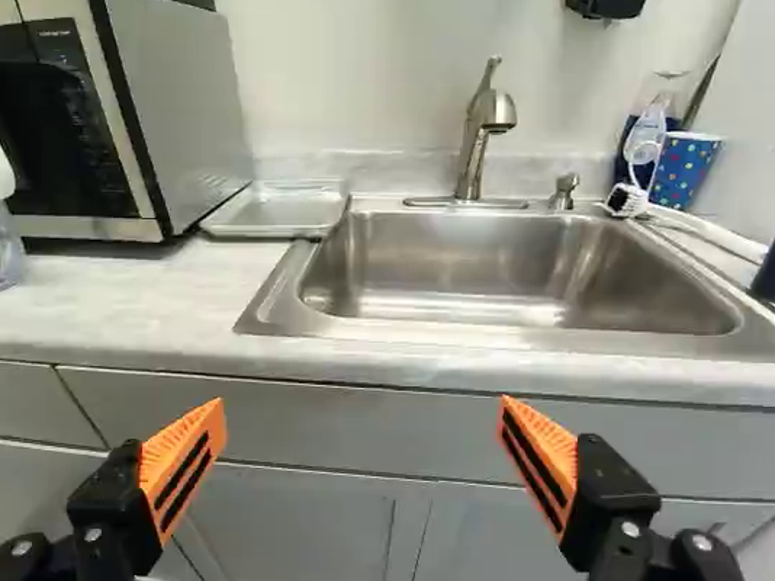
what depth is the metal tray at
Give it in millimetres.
About 715 mm

